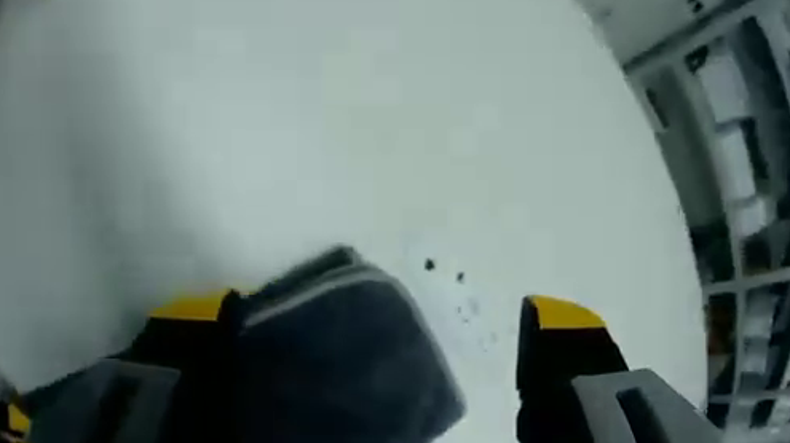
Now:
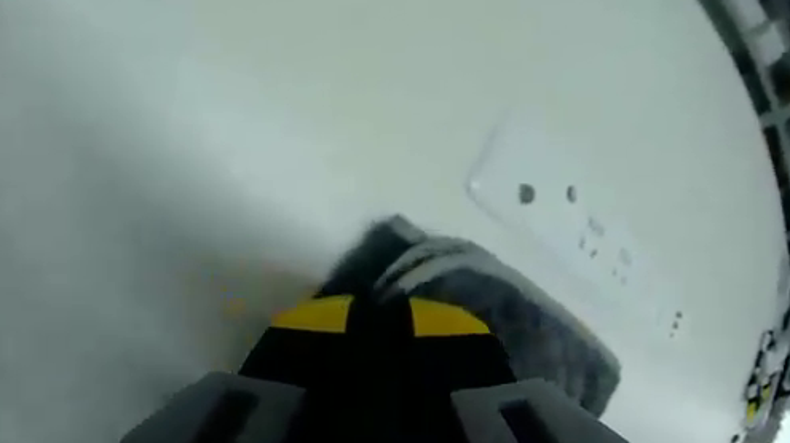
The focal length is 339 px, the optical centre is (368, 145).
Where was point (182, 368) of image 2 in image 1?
[192, 285]
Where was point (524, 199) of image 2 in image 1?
[426, 268]
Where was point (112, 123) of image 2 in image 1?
[207, 131]
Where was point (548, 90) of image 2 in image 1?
[471, 209]
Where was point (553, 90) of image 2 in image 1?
[475, 210]
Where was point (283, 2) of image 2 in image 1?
[330, 102]
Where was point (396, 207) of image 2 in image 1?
[350, 242]
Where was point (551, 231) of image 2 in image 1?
[439, 294]
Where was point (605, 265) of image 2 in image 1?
[474, 334]
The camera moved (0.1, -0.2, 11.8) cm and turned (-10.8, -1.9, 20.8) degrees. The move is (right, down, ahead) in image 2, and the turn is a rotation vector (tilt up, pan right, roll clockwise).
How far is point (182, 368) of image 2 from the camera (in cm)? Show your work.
In image 1: (192, 285)
Lens distortion: too large to triangulate
Depth by eye ≈ 11.0 cm
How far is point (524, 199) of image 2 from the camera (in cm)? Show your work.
In image 1: (426, 268)
Lens distortion: too large to triangulate
Depth by eye ≈ 16.5 cm
